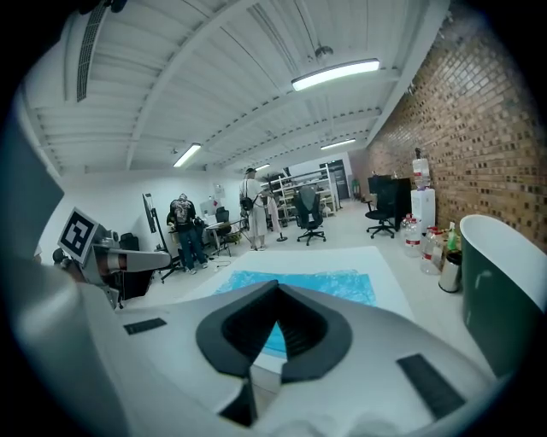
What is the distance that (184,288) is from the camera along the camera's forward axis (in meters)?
1.638

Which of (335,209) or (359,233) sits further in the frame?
(335,209)

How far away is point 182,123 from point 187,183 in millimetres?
2163

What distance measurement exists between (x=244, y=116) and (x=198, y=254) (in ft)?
9.694

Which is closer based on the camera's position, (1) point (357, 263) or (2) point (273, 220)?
(1) point (357, 263)

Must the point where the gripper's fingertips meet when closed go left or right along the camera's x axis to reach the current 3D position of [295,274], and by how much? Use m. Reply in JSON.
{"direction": "right", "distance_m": 0.093}

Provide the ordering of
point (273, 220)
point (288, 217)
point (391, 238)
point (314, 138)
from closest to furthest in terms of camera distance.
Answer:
point (391, 238)
point (273, 220)
point (314, 138)
point (288, 217)

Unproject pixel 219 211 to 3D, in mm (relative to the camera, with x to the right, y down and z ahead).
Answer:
(-1694, -152, 3707)

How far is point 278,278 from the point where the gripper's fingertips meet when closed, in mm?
458

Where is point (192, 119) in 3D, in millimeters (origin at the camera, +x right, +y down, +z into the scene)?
(-1497, -1772, 1757)

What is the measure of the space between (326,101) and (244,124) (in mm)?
1726

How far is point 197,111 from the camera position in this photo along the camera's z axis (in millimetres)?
1619

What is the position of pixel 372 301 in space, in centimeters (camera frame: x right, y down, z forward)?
(27.3, 24.1, 26.9)

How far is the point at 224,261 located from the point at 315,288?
2507mm

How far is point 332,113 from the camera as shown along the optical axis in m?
2.414

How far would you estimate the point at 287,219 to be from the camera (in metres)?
4.873

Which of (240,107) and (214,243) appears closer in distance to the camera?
(240,107)

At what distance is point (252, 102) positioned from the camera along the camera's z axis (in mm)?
1824

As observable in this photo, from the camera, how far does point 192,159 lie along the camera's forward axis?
308.0 centimetres

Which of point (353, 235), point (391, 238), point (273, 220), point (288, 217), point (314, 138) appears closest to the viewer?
point (391, 238)

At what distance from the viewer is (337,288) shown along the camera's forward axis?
1.207 feet

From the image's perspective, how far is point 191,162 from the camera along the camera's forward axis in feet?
10.489

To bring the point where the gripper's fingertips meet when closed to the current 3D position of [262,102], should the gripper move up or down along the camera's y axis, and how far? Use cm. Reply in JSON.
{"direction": "up", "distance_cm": 212.5}

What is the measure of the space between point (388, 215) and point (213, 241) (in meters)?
4.424

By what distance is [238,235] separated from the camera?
13.340 ft

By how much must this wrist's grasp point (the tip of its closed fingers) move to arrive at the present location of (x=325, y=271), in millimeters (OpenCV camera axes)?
(211, 174, 371)

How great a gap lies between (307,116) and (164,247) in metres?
4.312
